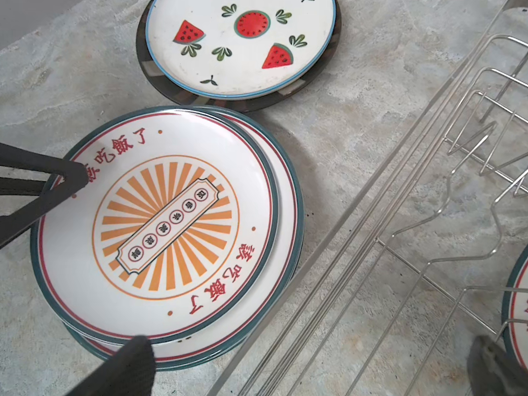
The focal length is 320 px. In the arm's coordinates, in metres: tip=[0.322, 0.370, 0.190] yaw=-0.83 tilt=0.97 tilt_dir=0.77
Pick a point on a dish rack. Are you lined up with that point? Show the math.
Dish rack: pixel (352, 357)
Where the gripper would land if lowered straight down: (309, 358)
Gap right in the image ≈ 0.033 m
Gap up in the image ≈ 0.000 m
Image right, in the arm's axes = (cos(yaw), sin(yaw)) = (cos(-0.83), sin(-0.83)) = (0.675, -0.738)
Image up, in the arm's axes = (-sin(yaw), cos(yaw)) = (0.738, 0.675)
Move = gap right × image right + gap up × image up = 0.033 × (0.675, -0.738) + 0.000 × (0.738, 0.675) = (0.022, -0.024) m
Target = tip + move = (0.322, 0.370) + (0.022, -0.024) = (0.344, 0.346) m
Distance to move = √(0.022² + (-0.024)²) = 0.033 m
Lined up (within 0.02 m)? 0.033 ≥ 0.02, so no
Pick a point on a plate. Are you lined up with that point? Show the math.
Plate: pixel (240, 20)
Where the gripper would land if lowered straight down: (309, 358)
Gap right in the image ≈ -0.071 m
Gap up in the image ≈ 0.314 m
Image right, in the arm's axes = (cos(yaw), sin(yaw)) = (cos(-0.83), sin(-0.83)) = (0.675, -0.738)
Image up, in the arm's axes = (-sin(yaw), cos(yaw)) = (0.738, 0.675)
Move = gap right × image right + gap up × image up = -0.071 × (0.675, -0.738) + 0.314 × (0.738, 0.675) = (0.184, 0.264) m
Target = tip + move = (0.322, 0.370) + (0.184, 0.264) = (0.506, 0.634) m
Distance to move = √(0.184² + 0.264²) = 0.322 m
Lined up (within 0.02 m)? 0.322 ≥ 0.02, so no
